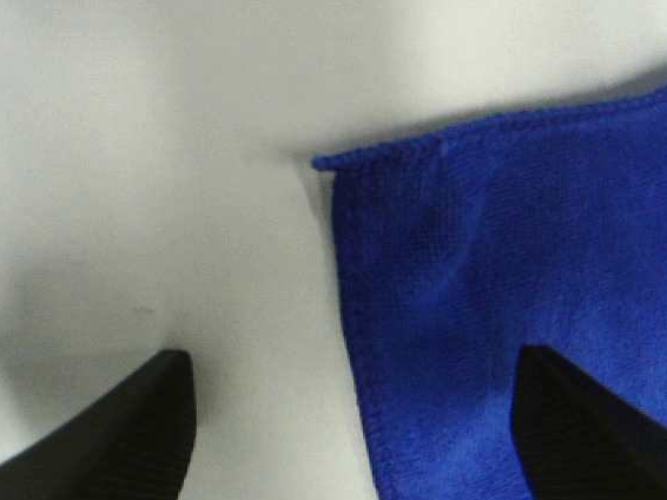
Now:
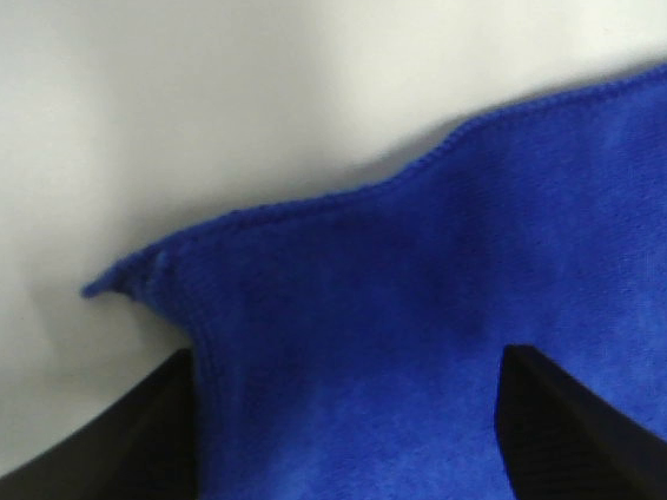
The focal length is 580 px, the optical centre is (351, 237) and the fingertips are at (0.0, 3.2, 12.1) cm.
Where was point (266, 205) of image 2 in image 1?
[527, 111]
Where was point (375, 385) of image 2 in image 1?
[609, 310]
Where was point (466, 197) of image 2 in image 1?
out of view
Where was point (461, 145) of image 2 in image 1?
out of view
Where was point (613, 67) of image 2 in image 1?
out of view
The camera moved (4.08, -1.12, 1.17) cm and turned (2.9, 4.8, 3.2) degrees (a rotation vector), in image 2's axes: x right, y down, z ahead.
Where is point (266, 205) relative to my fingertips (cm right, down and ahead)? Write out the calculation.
Same point in image 1: (527, 111)
Lens distortion: small
With the camera's turn undone = (527, 111) rotated by (-2.9, -4.8, -3.2) degrees = (467, 136)
Disparity in x = 467 - 266 = 201 px
Pixels from centre = 467 - 351 = 116 px
Depth = (focal length × move right - pixels from centre × move ahead) / disparity = (580 × 4.08 - 116 × 1.17) / 201 = (2366.4 - 135.72) / 201 = 2230.68 / 201 = 11.1 cm
Right of the camera = (x - centre x) × depth / focal length = (266 - 351) × 11.1 / 580 = -1.6 cm
Down from the camera = (y - centre y) × depth / focal length = (205 - 237) × 11.1 / 580 = -0.6 cm
Offset = (right, down, depth) - fingertips = (-1.6, -0.6, 11.1) - (0.0, 3.2, 12.1) = (-1.6, -3.8, -1.0) cm
Is that point where the fingertips would close? no
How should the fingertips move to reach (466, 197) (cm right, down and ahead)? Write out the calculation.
Same point in image 1: out of view, so can't triangulate
Depth ≈ 12.7 cm
Right of the camera = (x - centre x) × depth / focal length = (466 - 351) × 12.7 / 580 = 2.5 cm
Down from the camera = (y - centre y) × depth / focal length = (197 - 237) × 12.7 / 580 = -0.9 cm
Offset = (right, down, depth) - fingertips = (2.5, -0.9, 12.7) - (0.0, 3.2, 12.1) = (2.5, -4.1, 0.6) cm
Is that point where the fingertips would close? no
